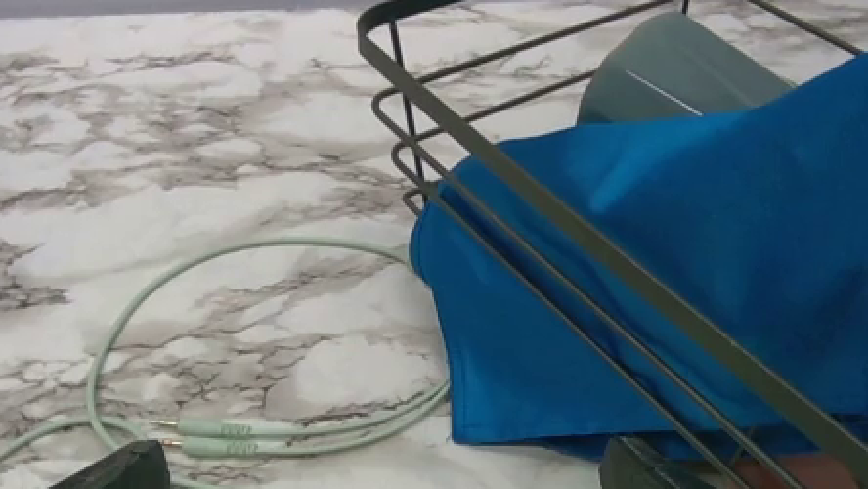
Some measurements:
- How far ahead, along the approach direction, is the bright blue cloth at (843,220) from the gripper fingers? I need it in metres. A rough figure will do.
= 0.08
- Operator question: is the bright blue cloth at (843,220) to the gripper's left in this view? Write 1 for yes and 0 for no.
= 0
